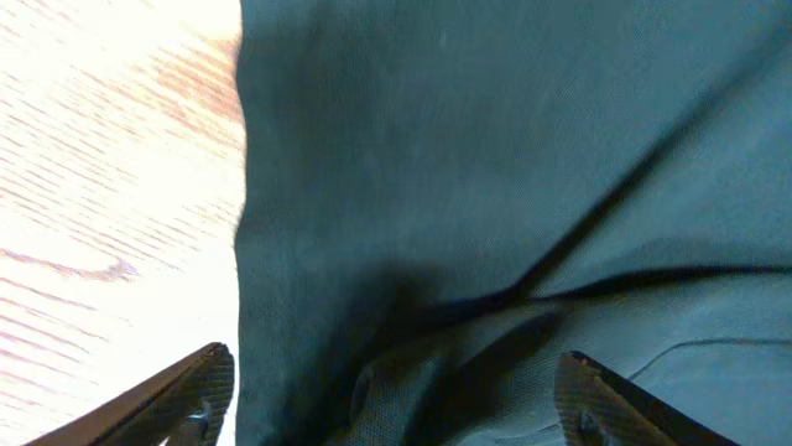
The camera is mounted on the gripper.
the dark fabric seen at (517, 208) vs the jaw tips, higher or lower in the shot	higher
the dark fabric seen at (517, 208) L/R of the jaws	right
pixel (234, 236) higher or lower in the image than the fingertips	higher
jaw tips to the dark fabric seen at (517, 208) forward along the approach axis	0.071 meters
